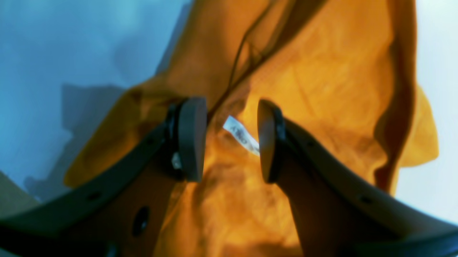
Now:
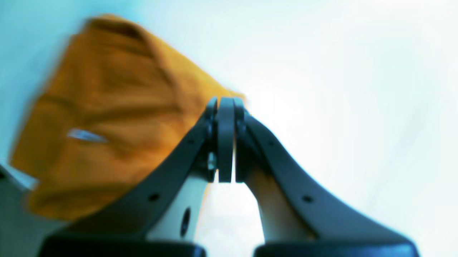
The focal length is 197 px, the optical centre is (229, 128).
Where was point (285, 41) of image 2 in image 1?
[426, 50]
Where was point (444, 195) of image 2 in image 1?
out of view
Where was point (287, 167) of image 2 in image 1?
on the gripper
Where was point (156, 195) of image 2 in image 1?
on the gripper
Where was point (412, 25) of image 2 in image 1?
out of view
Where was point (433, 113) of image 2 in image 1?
out of view
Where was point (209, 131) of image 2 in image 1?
on the gripper
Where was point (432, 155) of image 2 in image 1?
out of view
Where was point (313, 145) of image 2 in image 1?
[407, 184]
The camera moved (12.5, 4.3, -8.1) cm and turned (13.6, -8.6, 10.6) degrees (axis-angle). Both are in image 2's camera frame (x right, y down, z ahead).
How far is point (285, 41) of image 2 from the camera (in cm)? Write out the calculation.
Same point in image 1: (426, 50)
Lens distortion: small
With the camera's turn undone = (426, 50) rotated by (-13.6, 8.6, -10.6) degrees = (456, 52)
Parallax in x = 456 - 285 = 171 px
Pixels from centre = 456 - 229 = 227 px
Depth = (focal length * move right - pixels from centre * move ahead) / parallax = (197 * 12.5 - 227 * (-8.1)) / 171 = (2462.5 - (-1838.7)) / 171 = 4301.2 / 171 = 25.2 cm
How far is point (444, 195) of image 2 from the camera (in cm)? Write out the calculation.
Same point in image 1: out of view, so can't triangulate
Depth by eye ~ 24.7 cm
